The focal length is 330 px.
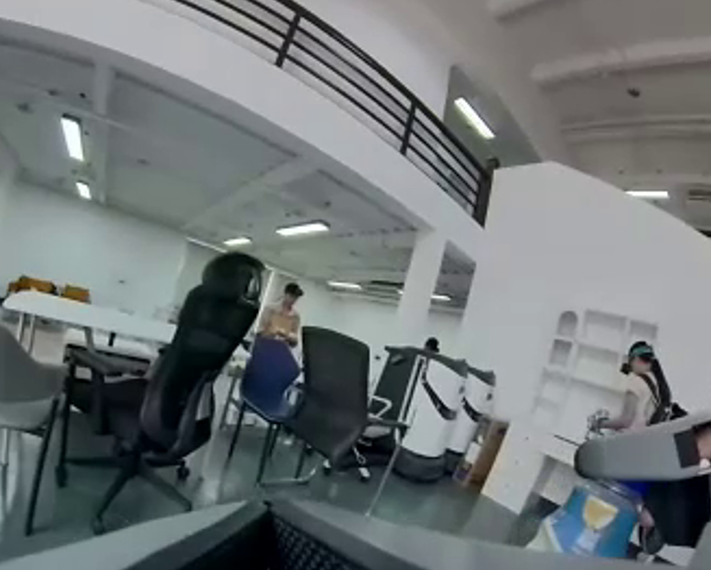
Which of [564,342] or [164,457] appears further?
[564,342]

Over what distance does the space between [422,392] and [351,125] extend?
2.403 m

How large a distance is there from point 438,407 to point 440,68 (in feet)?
13.512

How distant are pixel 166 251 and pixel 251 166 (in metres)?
2.986

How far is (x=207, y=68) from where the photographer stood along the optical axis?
2.017 m

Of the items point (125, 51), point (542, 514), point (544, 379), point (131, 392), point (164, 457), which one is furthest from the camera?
point (544, 379)

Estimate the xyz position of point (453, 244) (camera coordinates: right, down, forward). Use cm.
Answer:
(120.0, -50.0, 416.9)

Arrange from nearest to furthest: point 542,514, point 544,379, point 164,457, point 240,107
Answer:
point 164,457 < point 240,107 < point 542,514 < point 544,379

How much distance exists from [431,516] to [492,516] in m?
0.678

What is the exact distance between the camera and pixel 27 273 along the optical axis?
3807 millimetres

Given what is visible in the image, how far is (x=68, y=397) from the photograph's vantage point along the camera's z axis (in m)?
0.839

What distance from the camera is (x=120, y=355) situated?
1753 millimetres

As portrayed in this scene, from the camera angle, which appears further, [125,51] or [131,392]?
[125,51]

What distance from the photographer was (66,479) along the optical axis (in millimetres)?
889

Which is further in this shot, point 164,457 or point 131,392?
point 131,392

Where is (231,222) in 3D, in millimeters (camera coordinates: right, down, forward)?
(-2036, -1099, 5289)

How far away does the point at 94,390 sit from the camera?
0.865m

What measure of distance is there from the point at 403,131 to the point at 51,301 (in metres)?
3.642

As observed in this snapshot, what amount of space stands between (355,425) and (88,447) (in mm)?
1430

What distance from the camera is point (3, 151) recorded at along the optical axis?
3.345 metres

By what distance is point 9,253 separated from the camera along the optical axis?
3589 millimetres

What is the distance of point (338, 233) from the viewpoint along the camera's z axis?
5278mm

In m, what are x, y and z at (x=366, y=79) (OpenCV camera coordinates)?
(0.193, -2.097, 3.242)
